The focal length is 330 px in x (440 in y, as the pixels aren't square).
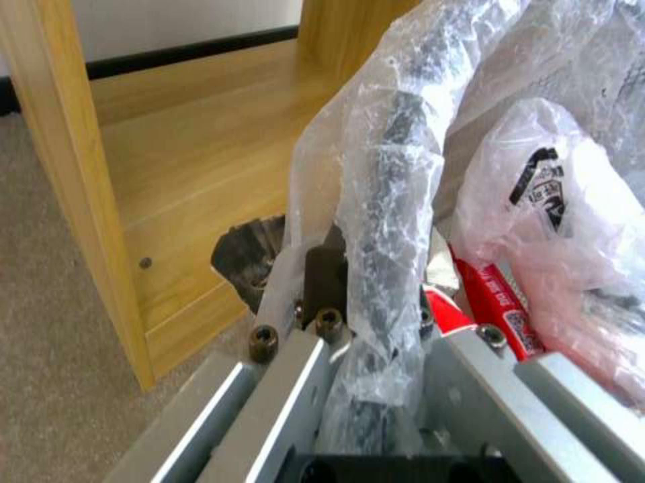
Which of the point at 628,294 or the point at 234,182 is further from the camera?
the point at 234,182

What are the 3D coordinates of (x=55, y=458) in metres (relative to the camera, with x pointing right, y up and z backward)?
(-0.291, -0.177, -0.355)

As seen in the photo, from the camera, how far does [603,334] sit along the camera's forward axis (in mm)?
175

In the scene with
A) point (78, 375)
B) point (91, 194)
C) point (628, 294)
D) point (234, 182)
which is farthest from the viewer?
point (234, 182)

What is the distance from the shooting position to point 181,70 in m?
0.640

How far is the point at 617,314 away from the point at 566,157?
0.229 ft

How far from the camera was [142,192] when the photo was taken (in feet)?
1.516

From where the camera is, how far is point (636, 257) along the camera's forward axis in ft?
0.558

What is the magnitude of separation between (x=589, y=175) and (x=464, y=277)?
0.080 m

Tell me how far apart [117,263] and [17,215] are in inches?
14.75

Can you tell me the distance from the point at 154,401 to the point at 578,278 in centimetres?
44.1

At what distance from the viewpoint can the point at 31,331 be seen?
0.420 meters

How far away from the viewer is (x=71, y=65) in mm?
189

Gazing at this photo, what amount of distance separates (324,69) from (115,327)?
606mm

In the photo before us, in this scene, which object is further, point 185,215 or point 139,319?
point 185,215

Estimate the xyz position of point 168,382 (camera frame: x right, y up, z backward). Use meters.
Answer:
(-0.198, -0.136, -0.423)

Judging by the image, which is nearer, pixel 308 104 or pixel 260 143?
pixel 260 143

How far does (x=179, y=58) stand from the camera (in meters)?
0.748

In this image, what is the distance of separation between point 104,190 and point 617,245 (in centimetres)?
32.7

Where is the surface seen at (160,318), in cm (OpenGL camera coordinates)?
(-18.0, -6.3, -36.7)

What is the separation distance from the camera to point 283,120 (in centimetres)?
63.8

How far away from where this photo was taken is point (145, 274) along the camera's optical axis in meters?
0.393

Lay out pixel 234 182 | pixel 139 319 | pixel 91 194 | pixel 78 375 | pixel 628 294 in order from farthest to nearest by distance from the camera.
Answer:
pixel 234 182, pixel 78 375, pixel 139 319, pixel 91 194, pixel 628 294
